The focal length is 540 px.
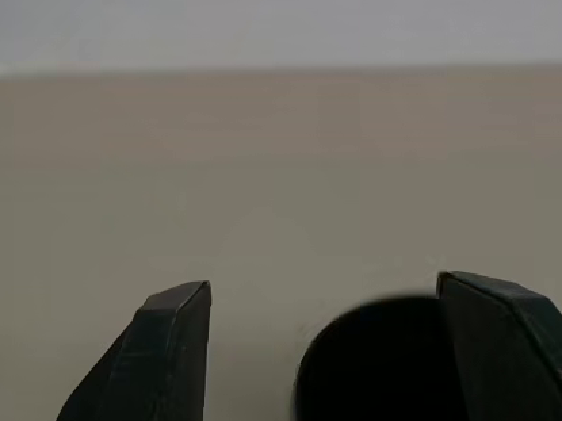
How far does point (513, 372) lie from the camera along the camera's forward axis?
2.88 inches

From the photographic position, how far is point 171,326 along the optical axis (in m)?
0.074

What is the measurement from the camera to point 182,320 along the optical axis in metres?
0.077

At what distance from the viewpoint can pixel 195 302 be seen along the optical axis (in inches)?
3.42

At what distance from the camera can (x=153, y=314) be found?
0.076 meters

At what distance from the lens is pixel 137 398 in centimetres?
6.2

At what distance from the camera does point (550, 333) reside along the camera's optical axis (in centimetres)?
7.1

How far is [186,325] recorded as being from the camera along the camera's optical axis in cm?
7.7

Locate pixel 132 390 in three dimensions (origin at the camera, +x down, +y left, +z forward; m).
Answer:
(0.022, 0.018, 0.063)

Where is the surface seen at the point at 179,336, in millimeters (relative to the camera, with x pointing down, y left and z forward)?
(18, 14, 73)

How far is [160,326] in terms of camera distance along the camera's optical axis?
7.4 cm
